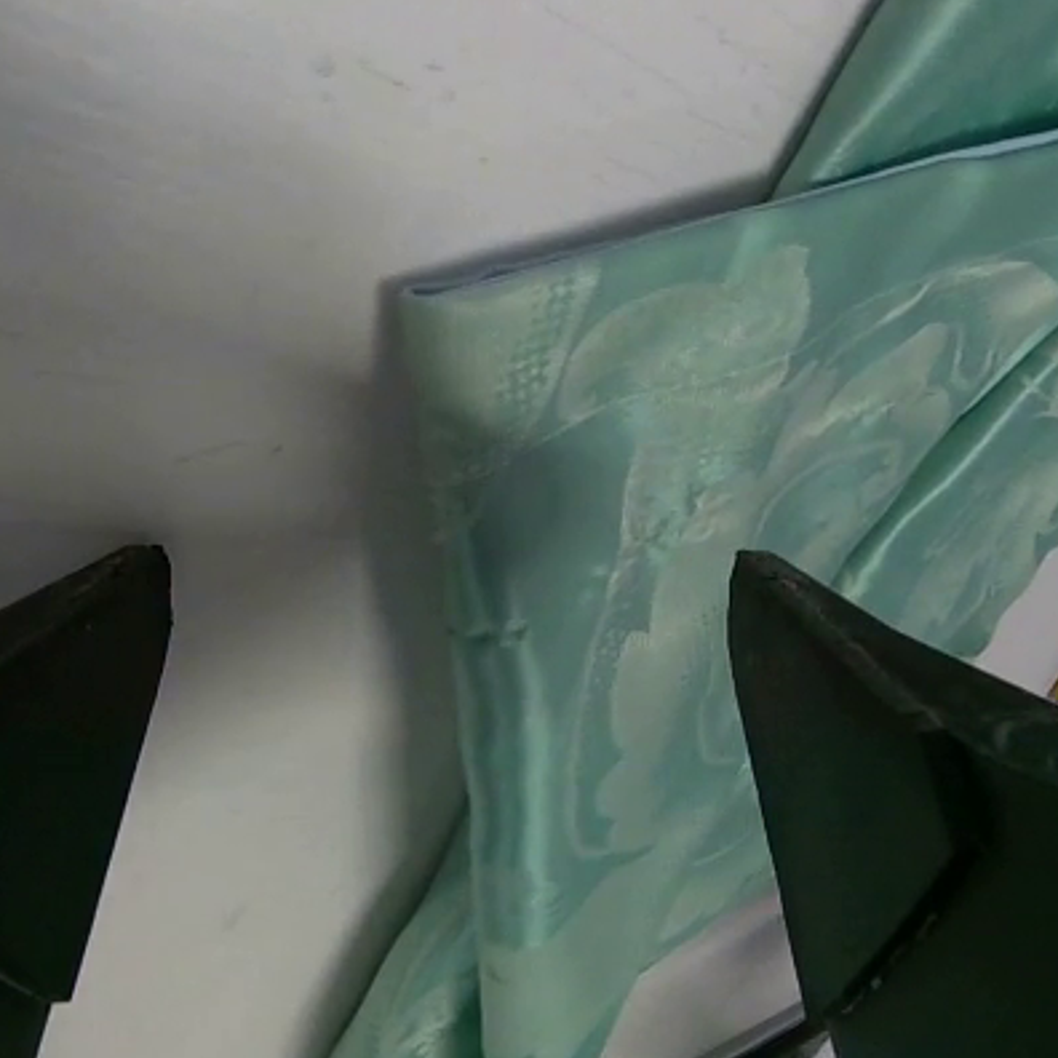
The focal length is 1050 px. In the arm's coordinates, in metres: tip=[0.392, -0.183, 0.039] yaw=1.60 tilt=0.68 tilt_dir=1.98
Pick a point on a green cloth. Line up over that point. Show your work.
Green cloth: pixel (883, 378)
Spot straight below the gripper: (361, 492)
Error right in the picture ≈ 0.117 m
Error up in the picture ≈ -0.016 m (as if seen from straight overhead; perspective puts the point's pixel above the landing spot)
Picture right, in the arm's axes = (cos(yaw), sin(yaw)) = (cos(1.60), sin(1.60)) = (-0.029, 1.000)
Picture up, in the arm's axes = (-sin(yaw), cos(yaw)) = (-1.000, -0.029)
Move = error right * picture right + error up * picture up = 0.117 * (-0.029, 1.000) + (-0.016) * (-1.000, -0.029) = (0.013, 0.117) m
Target = tip + move = (0.392, -0.183) + (0.013, 0.117) = (0.405, -0.066) m
Distance to move = sqrt(0.013^2 + 0.117^2) = 0.118 m
Lined up to begin with (within 0.02 m)? 0.118 >= 0.02, so no
